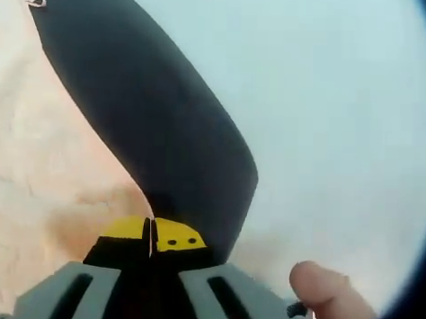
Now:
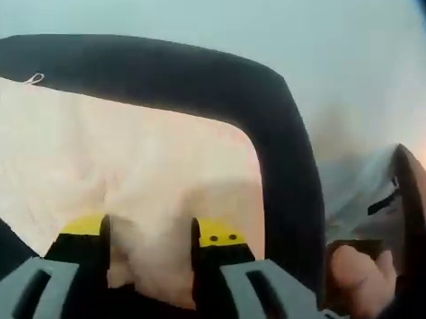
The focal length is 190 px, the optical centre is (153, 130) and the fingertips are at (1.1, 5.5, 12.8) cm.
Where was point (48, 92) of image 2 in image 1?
[29, 25]
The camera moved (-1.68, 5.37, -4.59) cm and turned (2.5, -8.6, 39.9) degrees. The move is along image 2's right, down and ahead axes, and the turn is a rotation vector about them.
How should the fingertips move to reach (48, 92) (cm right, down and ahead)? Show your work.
In image 1: (29, 25)
Lens distortion: too large to triangulate
Depth by eye ≈ 23.5 cm
Right of the camera ≈ -14.8 cm
Down from the camera ≈ -5.5 cm
From the fingertips = (right, down, depth) - fingertips = (-14.8, -5.5, 23.5) - (1.1, 5.5, 12.8) = (-15.9, -11.0, 10.7) cm
If I closed now, would that point be between the fingertips? no
